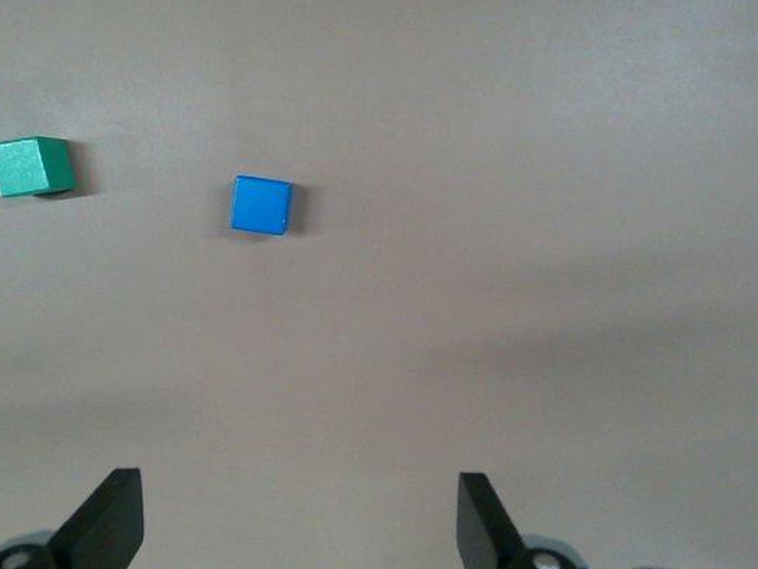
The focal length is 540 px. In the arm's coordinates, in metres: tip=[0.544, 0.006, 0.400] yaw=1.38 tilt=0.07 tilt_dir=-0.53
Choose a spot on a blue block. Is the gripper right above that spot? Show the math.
Blue block: pixel (262, 201)
Where the gripper would land: (335, 277)
Gap right in the image ~ -0.066 m
Gap up in the image ~ 0.081 m
Image right, in the arm's axes = (cos(yaw), sin(yaw)) = (cos(1.38), sin(1.38)) = (0.190, 0.982)
Image up, in the arm's axes = (-sin(yaw), cos(yaw)) = (-0.982, 0.190)
Move = gap right * image right + gap up * image up = -0.066 * (0.190, 0.982) + 0.081 * (-0.982, 0.190) = (-0.092, -0.049) m
Target = tip + move = (0.544, 0.006) + (-0.092, -0.049) = (0.452, -0.043) m
Length of the move = sqrt((-0.092)**2 + (-0.049)**2) = 0.104 m
Lined up (within 0.02 m)? 0.104 >= 0.02, so no
